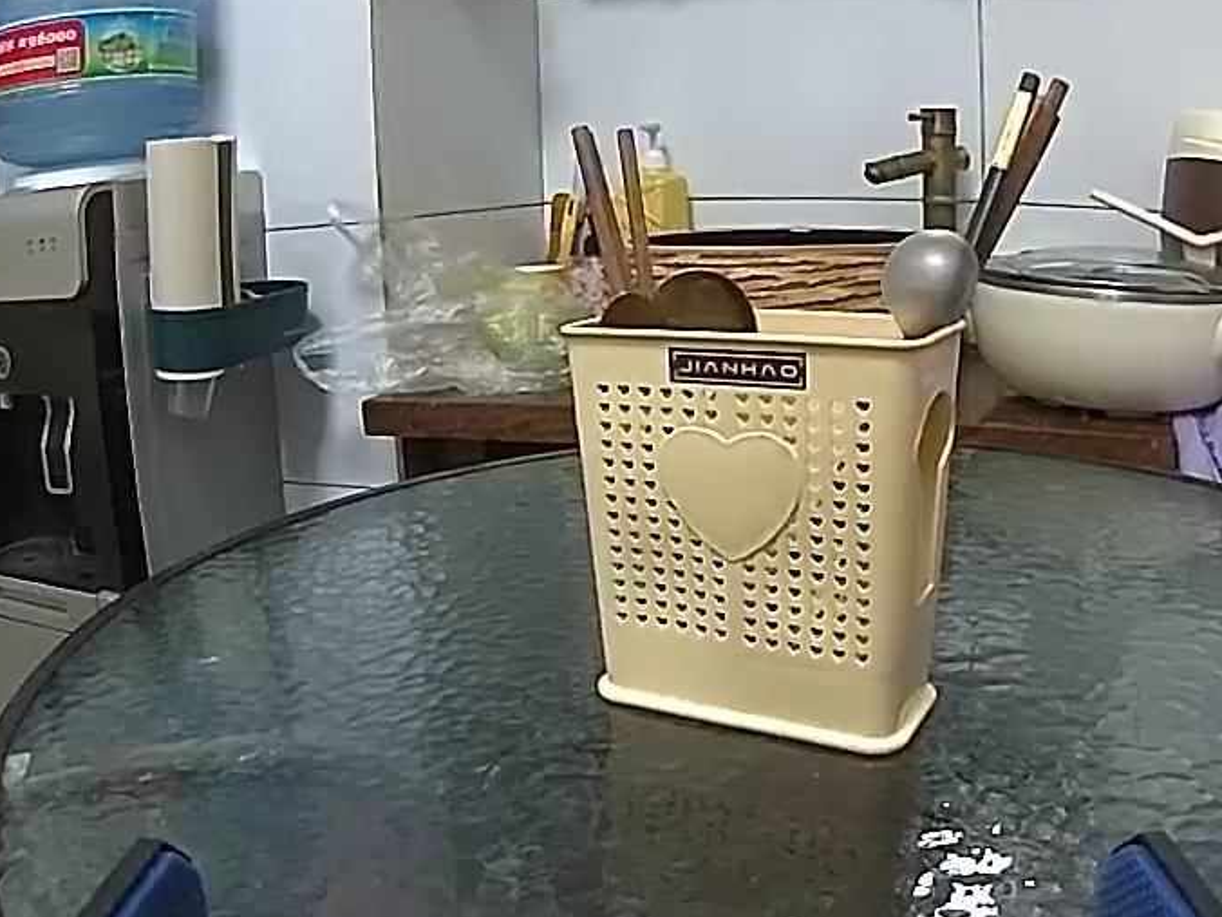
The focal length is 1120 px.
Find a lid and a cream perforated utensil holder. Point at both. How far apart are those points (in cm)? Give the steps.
Lid: at (1212, 134), depth ≈ 101.0 cm
Cream perforated utensil holder: at (760, 476), depth ≈ 39.8 cm
Difference in the image plane ≈ 67.6 cm
Depth difference = 101.0 − 39.8 = 61.2 cm
Distance = √(difference in the image plane² + depth difference²) = √(67.6² + 61.2²) = 91.2 cm
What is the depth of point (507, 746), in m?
0.43
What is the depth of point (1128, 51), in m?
1.18
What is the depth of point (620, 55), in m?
1.40
